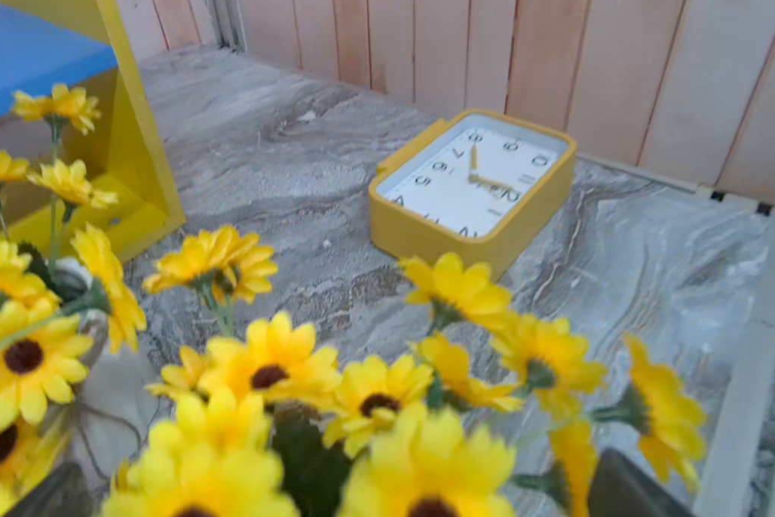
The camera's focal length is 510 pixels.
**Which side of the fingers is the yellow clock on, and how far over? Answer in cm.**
right: 9.2

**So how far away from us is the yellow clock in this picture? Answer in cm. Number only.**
35.8

